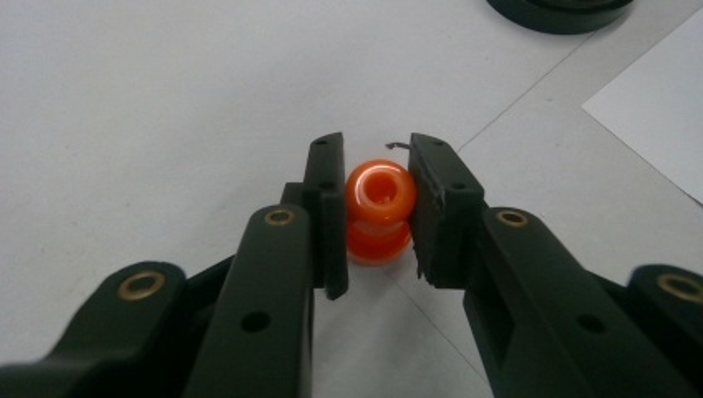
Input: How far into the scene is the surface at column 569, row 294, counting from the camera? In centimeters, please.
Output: 6 centimeters
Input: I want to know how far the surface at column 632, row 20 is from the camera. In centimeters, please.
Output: 15 centimeters
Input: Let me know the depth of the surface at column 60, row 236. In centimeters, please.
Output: 12 centimeters
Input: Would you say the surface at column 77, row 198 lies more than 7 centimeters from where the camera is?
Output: yes
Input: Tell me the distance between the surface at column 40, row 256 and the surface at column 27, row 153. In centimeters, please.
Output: 4 centimeters
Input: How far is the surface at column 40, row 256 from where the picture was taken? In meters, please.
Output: 0.12 meters
